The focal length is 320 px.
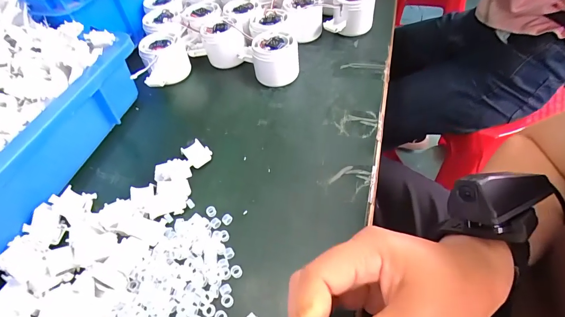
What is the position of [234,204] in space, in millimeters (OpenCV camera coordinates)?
(-46, 44, 314)

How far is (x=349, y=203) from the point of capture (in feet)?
1.00

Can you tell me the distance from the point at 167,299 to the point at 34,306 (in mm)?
109

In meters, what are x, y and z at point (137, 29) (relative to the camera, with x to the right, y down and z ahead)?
(-0.226, -0.202, 0.506)

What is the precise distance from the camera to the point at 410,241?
194mm

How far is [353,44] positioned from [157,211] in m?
0.35

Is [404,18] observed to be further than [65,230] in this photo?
Yes

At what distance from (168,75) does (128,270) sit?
0.27 m

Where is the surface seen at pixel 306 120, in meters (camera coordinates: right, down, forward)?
(0.028, -0.046, 0.387)

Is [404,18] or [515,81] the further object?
[404,18]

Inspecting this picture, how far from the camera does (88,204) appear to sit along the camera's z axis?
12.38 inches

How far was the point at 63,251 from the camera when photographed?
0.29m

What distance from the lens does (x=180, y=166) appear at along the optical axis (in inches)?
13.38

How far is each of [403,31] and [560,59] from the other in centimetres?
38.5

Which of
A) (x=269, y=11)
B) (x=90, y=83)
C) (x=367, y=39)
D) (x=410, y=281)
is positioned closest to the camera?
(x=410, y=281)

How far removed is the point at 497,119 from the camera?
2.348 ft

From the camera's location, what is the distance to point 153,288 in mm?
263

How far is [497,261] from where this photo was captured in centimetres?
20.4

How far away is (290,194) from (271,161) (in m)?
0.05

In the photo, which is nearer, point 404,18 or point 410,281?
point 410,281

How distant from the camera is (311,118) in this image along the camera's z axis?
0.39 meters

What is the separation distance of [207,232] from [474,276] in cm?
20.7

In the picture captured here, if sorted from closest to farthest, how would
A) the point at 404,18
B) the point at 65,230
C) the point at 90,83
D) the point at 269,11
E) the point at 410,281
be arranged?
1. the point at 410,281
2. the point at 65,230
3. the point at 90,83
4. the point at 269,11
5. the point at 404,18
